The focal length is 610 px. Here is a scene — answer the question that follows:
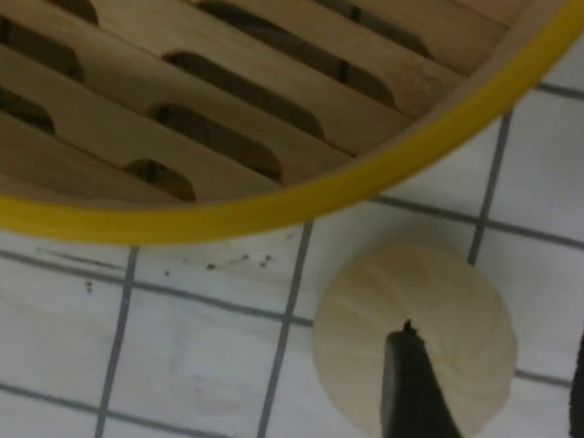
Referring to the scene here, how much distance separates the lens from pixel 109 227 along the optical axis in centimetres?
11.7

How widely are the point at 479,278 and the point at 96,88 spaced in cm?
10.9

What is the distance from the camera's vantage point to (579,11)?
11.1cm

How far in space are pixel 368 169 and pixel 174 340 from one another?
98 millimetres

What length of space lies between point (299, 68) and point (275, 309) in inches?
2.81

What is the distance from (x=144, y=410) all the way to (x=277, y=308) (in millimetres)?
54

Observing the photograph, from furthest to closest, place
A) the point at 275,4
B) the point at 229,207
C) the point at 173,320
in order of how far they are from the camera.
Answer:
1. the point at 173,320
2. the point at 275,4
3. the point at 229,207

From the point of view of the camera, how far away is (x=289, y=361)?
0.185 meters

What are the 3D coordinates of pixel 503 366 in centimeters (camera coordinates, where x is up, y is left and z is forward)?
(-3.8, -5.5, 16.2)

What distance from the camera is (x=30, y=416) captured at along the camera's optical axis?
0.188 m

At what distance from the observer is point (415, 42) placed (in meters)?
0.154

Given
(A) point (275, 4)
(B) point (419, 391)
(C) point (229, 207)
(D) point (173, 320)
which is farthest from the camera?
(D) point (173, 320)

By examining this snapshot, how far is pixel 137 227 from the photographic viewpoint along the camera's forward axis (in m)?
0.117

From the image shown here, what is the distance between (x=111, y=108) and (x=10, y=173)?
0.029 meters

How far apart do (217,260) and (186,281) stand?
0.012 m

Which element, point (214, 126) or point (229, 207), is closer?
point (229, 207)

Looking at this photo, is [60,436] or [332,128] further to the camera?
[60,436]

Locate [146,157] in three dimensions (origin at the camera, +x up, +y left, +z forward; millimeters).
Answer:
(16, 37, 153)

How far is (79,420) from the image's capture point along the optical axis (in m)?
0.188

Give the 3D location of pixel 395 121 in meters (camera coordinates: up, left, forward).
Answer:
(0.024, -0.025, 0.151)

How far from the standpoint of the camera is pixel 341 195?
0.378 feet

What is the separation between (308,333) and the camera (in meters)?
0.184
